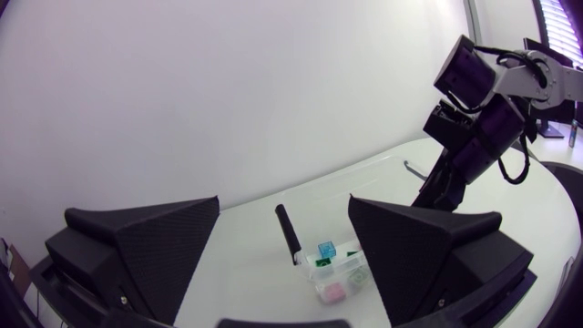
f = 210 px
### Tell me the distance from the viewpoint to the spot at (x=171, y=289). No need to be exact. Spell it out.
six centimetres

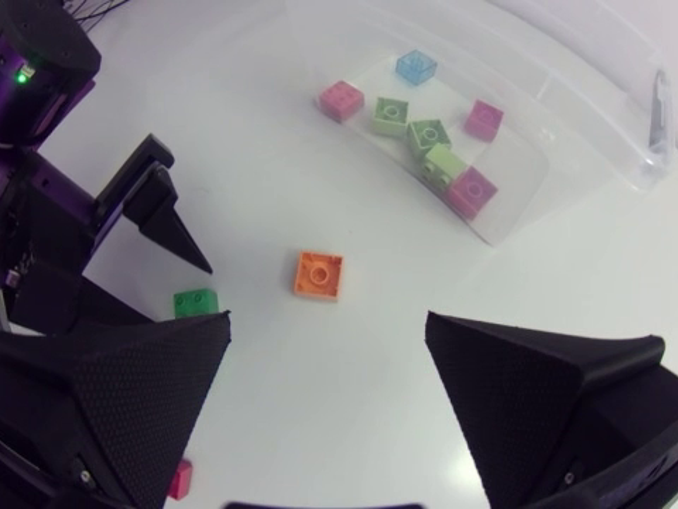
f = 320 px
### Tell me the distance from the viewpoint to the spot at (x=310, y=123). No need to be exact. Spell it out.
thirty centimetres

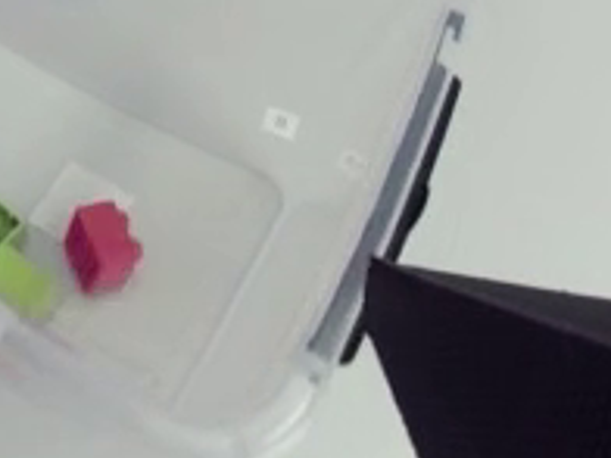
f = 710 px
### Tell me the distance from the viewpoint to the spot at (x=132, y=378). No need to be exact. Spell it out.
thirty-two centimetres

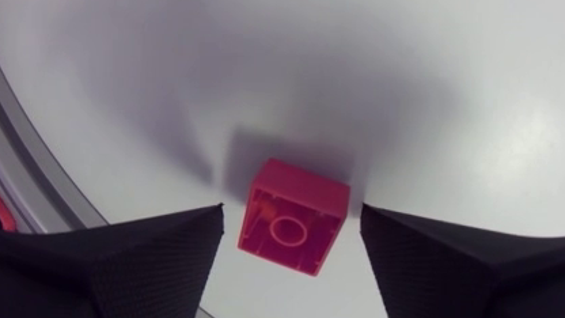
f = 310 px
### Tell me the distance from the viewpoint to the spot at (x=492, y=175). No need to be exact. Spell it out.
ten centimetres

